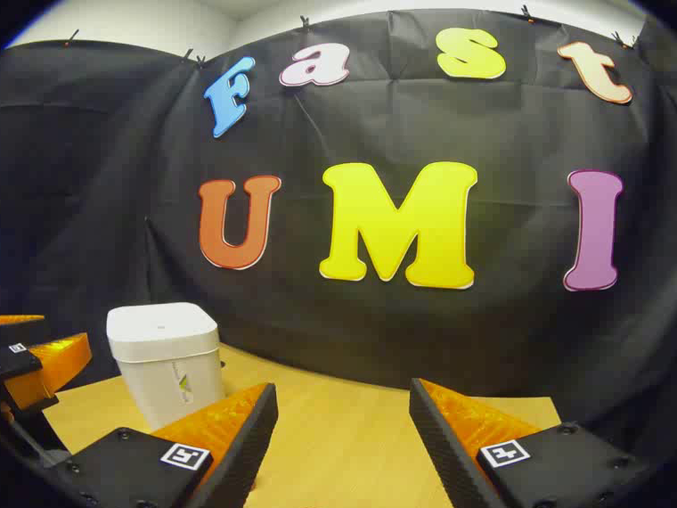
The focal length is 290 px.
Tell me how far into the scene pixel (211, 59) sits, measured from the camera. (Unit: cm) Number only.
89.2
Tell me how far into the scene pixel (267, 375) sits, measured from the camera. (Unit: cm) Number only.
72.8
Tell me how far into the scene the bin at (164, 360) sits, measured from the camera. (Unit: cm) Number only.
36.8
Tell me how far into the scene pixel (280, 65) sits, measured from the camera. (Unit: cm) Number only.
74.3
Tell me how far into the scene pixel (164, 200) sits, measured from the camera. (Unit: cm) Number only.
97.2
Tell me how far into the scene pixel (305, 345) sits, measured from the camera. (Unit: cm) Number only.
75.5
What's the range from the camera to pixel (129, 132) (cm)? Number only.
84.7
